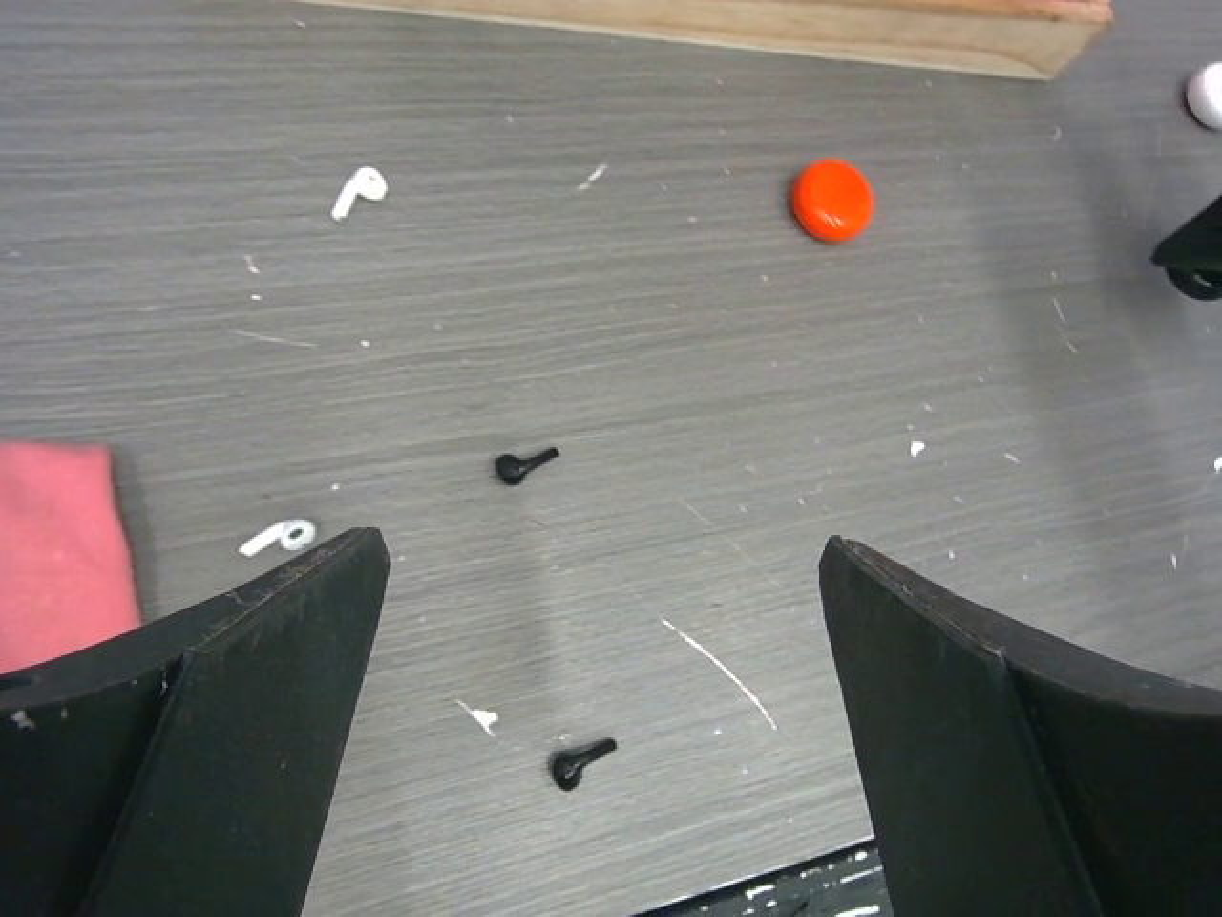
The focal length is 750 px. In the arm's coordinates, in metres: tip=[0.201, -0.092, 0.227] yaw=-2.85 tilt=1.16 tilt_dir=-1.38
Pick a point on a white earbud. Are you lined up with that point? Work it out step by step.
White earbud: at (367, 182)
Going straight down, the gripper lands at: (495, 614)
Error right in the image ~ -0.078 m
Error up in the image ~ 0.213 m
Image right, in the arm's axes = (cos(yaw), sin(yaw)) = (cos(-2.85), sin(-2.85)) = (-0.958, -0.287)
Image up, in the arm's axes = (-sin(yaw), cos(yaw)) = (0.287, -0.958)
Move = error right * image right + error up * image up = -0.078 * (-0.958, -0.287) + 0.213 * (0.287, -0.958) = (0.136, -0.182) m
New position = tip + move = (0.201, -0.092) + (0.136, -0.182) = (0.337, -0.274) m
Distance to move = sqrt(0.136**2 + (-0.182)**2) = 0.227 m
Lined up (within 0.02 m)? 0.227 >= 0.02, so no
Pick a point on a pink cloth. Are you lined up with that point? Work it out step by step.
Pink cloth: at (65, 558)
Going straight down, the gripper lands at: (495, 614)
Error right in the image ~ -0.175 m
Error up in the image ~ 0.015 m
Image right, in the arm's axes = (cos(yaw), sin(yaw)) = (cos(-2.85), sin(-2.85)) = (-0.958, -0.287)
Image up, in the arm's axes = (-sin(yaw), cos(yaw)) = (0.287, -0.958)
Move = error right * image right + error up * image up = -0.175 * (-0.958, -0.287) + 0.015 * (0.287, -0.958) = (0.172, 0.036) m
New position = tip + move = (0.201, -0.092) + (0.172, 0.036) = (0.373, -0.056) m
Distance to move = sqrt(0.172**2 + 0.036**2) = 0.176 m
Lined up (within 0.02 m)? 0.176 >= 0.02, so no
